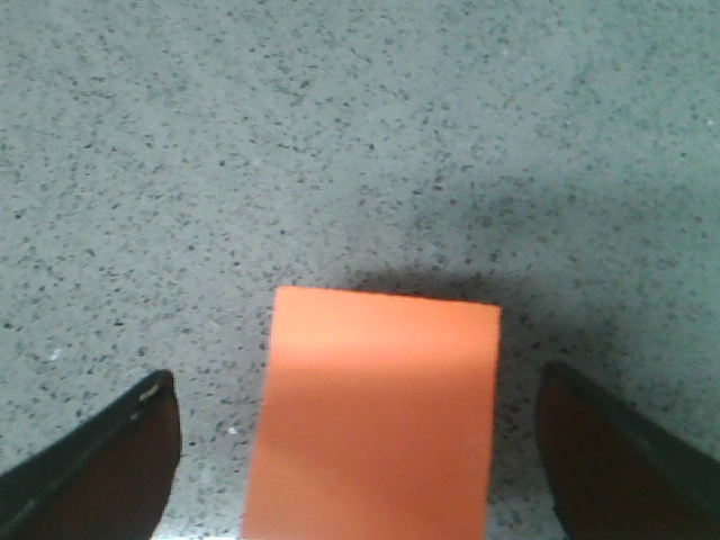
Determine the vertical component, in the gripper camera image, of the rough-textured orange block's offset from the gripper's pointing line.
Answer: down by 20mm
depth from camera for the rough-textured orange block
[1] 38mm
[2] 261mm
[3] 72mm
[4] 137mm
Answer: [4]
